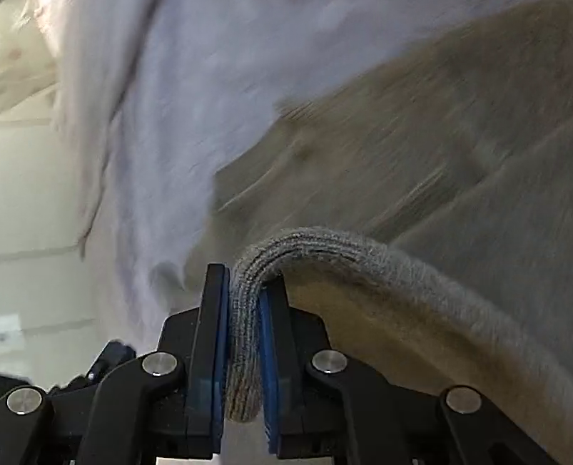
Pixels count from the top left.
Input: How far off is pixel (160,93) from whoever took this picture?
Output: That's 0.457 meters.
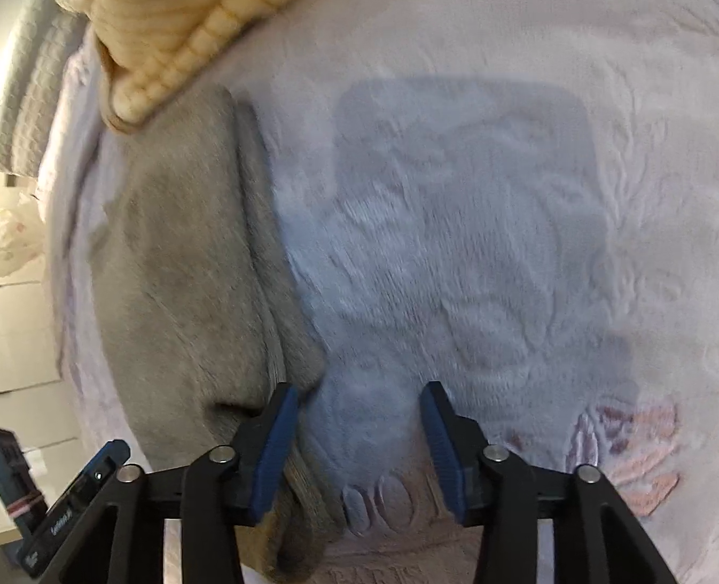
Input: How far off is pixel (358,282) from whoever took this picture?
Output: That's 0.148 meters.
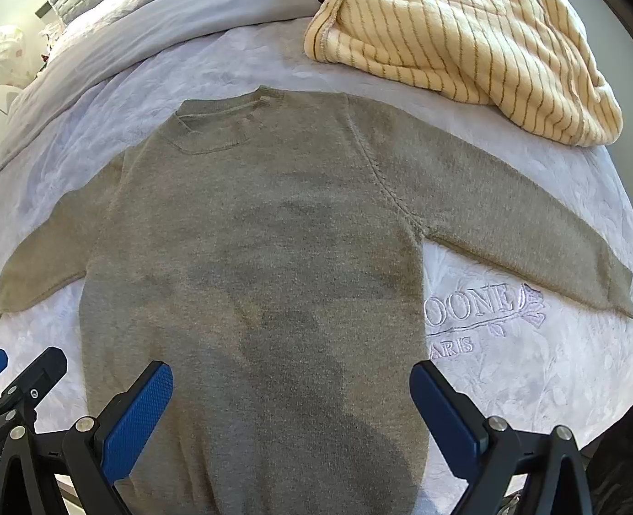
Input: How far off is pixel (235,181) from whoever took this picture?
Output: That's 0.216 meters.
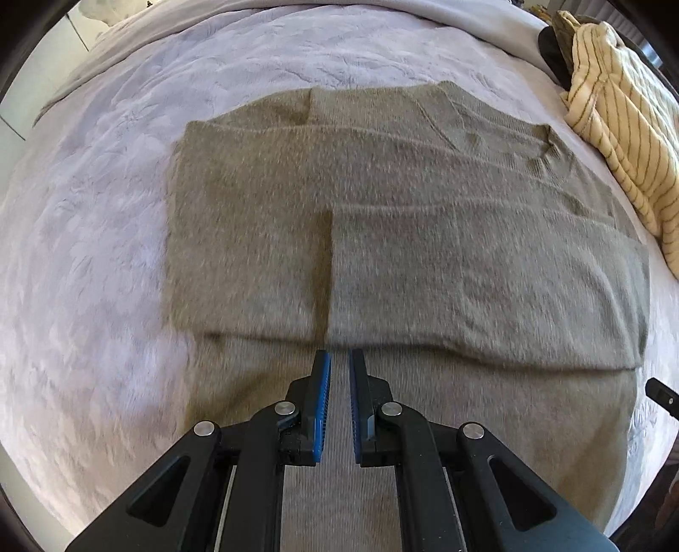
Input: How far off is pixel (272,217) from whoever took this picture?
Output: That's 0.161 meters.
